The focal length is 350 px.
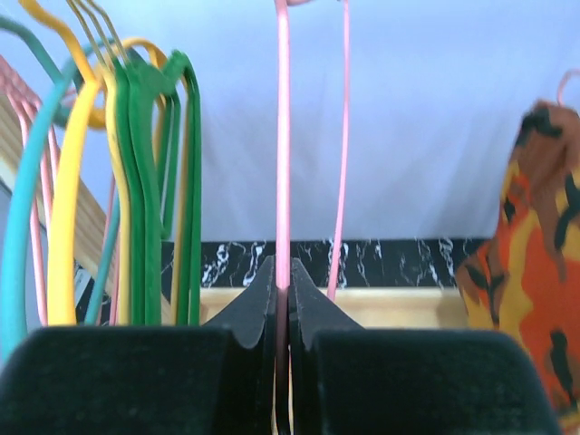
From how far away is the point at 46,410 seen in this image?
0.097ft

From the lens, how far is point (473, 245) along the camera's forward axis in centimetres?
69.1

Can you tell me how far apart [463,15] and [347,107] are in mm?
166

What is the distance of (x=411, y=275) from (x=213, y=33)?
516mm

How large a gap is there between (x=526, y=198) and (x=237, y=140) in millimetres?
392

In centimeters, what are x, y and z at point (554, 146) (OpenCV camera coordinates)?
(26.5, -7.5, 35.3)

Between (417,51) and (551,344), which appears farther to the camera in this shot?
(417,51)

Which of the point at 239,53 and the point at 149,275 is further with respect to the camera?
the point at 239,53

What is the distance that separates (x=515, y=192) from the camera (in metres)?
0.404

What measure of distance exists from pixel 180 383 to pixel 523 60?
1.784 ft

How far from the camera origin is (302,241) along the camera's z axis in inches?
28.98

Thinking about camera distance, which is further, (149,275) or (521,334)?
(521,334)

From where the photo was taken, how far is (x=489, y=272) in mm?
419

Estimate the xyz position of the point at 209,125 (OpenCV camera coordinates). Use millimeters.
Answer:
(-123, -144, 533)

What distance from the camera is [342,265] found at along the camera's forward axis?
0.688 metres

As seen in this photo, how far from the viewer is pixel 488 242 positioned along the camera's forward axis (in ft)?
1.428

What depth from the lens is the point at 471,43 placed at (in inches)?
16.56

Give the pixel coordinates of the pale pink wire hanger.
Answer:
(282,136)
